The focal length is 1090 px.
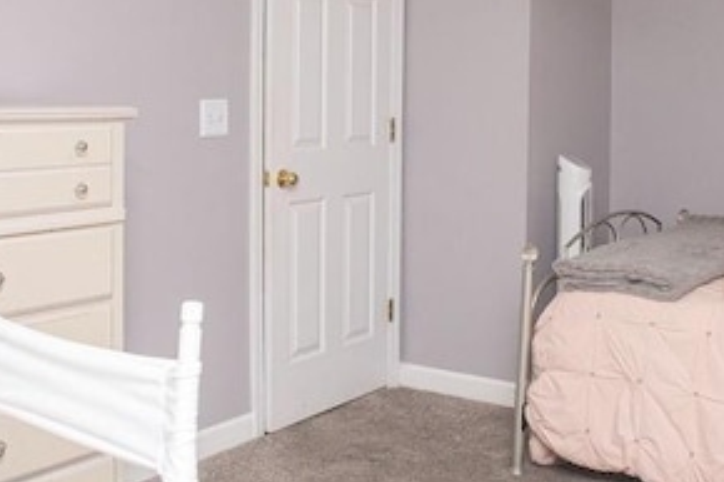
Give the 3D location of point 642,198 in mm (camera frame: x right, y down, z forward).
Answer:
(1300, -193, 4945)

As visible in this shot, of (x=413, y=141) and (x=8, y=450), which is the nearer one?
(x=8, y=450)

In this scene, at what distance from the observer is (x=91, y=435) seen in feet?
5.56

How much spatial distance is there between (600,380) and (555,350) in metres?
0.18

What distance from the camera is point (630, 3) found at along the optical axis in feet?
16.0

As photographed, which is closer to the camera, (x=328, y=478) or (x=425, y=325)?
(x=328, y=478)

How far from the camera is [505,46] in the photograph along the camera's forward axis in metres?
4.30

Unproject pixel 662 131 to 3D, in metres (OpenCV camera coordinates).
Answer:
(1.38, -0.50, 4.86)

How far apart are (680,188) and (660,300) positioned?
65.9 inches

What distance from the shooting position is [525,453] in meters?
3.82

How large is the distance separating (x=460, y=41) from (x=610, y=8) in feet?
3.05

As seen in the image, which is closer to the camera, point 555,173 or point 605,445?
point 605,445

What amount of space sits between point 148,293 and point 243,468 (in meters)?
0.68

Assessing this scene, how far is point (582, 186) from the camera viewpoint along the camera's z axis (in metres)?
4.23

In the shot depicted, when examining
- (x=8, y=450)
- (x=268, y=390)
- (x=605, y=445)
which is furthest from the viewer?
(x=268, y=390)

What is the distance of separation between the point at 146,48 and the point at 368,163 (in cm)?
121

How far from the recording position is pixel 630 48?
16.1 ft

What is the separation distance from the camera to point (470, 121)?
444 cm

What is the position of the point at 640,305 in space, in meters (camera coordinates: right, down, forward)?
(0.86, 0.20, 3.34)

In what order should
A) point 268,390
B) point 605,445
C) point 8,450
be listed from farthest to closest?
point 268,390 > point 605,445 > point 8,450

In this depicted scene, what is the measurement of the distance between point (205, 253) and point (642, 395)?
155 cm

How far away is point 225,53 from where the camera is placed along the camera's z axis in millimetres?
3835

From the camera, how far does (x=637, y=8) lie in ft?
16.0
